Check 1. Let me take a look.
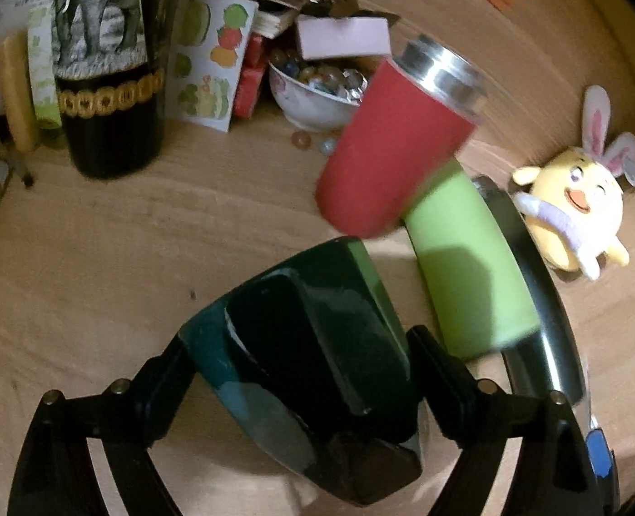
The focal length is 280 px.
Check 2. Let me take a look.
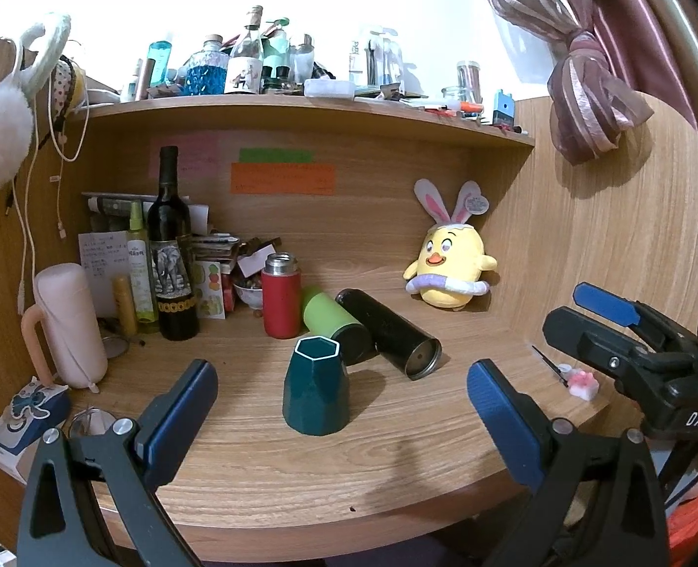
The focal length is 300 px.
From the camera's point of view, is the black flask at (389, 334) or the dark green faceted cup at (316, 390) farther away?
black flask
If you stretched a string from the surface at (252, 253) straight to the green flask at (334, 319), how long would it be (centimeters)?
22.1
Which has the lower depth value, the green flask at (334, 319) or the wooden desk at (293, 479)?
wooden desk
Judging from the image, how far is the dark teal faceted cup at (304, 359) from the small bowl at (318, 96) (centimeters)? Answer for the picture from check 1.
18.5
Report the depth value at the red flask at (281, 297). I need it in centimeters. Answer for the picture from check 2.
44.5
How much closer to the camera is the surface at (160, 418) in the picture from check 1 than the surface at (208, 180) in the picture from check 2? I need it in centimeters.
46.4
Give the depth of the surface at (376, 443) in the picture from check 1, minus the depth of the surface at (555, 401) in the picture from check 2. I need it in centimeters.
-25.5
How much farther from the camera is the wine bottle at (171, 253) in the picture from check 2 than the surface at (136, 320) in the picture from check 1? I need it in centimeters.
26.7
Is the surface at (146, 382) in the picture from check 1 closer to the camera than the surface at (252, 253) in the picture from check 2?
yes
